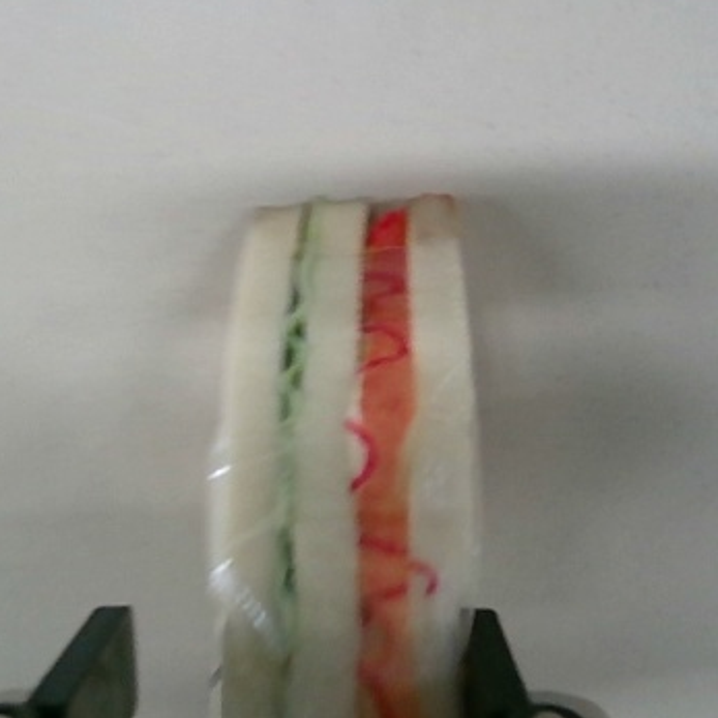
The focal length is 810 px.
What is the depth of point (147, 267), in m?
0.192
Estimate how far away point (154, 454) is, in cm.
20.9
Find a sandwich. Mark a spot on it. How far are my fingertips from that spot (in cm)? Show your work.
Where the fingertips would meet: at (299, 638), depth ≈ 16.3 cm
Sandwich: at (348, 493), depth ≈ 13.4 cm
Forward = object depth - fingertip depth = 13.4 - 16.3 = -2.9 cm
Right of the fingertips ≈ 1.0 cm
Down from the fingertips ≈ -3.4 cm
Total distance = √(forward² + right² + down²) = √((-2.9)² + 1.0² + (-3.4)²) = 4.6 cm
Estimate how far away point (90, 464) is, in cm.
21.0
